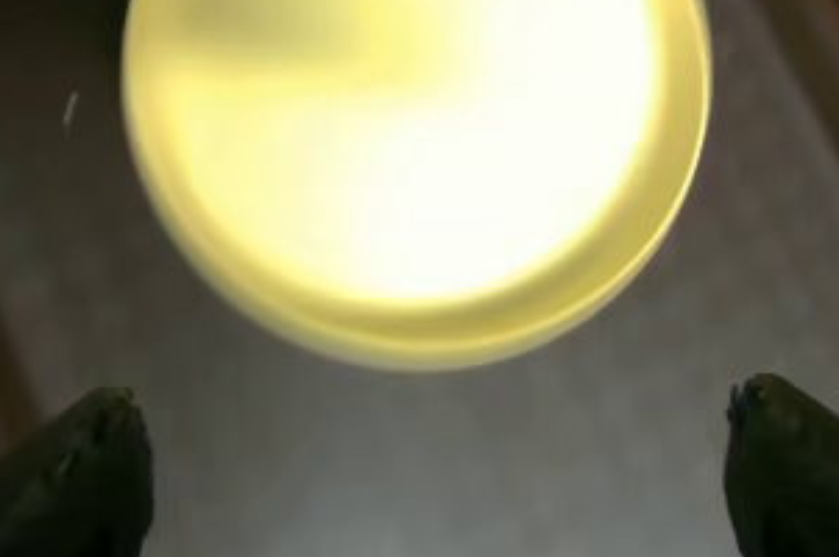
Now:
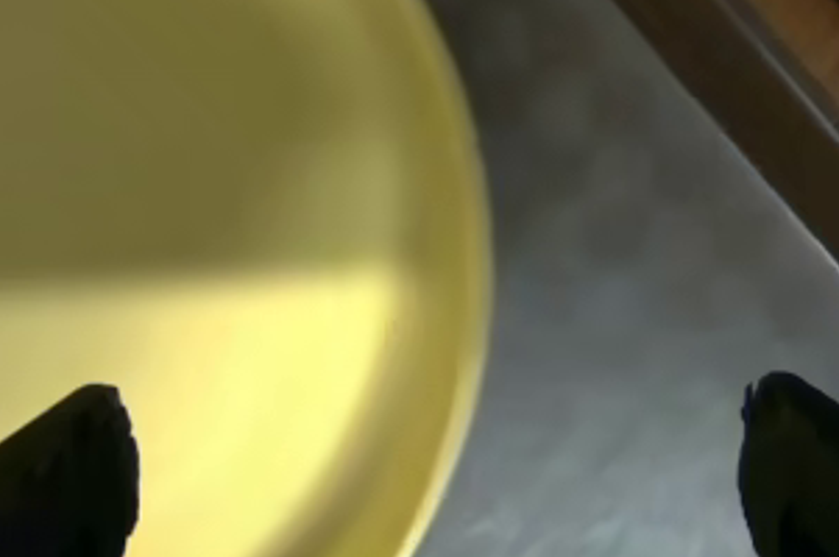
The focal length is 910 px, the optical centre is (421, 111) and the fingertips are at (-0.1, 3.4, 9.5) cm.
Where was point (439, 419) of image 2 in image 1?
[633, 249]
